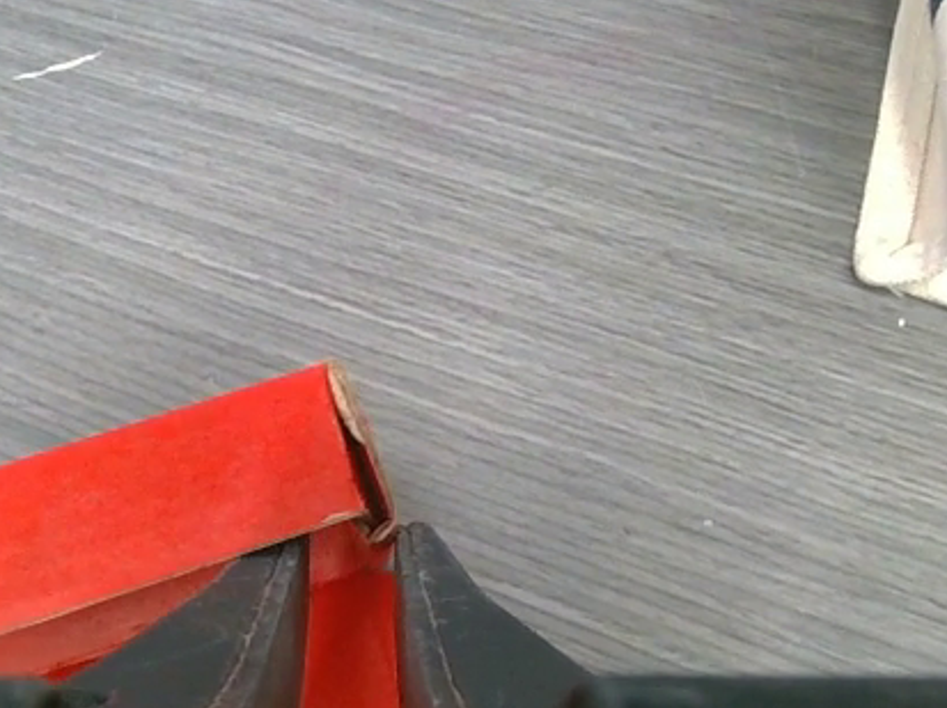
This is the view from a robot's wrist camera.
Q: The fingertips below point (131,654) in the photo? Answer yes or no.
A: No.
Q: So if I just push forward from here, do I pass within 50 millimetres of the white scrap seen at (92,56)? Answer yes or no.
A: No
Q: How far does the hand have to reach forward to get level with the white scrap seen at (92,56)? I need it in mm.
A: 167 millimetres forward.
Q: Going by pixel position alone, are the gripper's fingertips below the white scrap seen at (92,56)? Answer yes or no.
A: Yes.
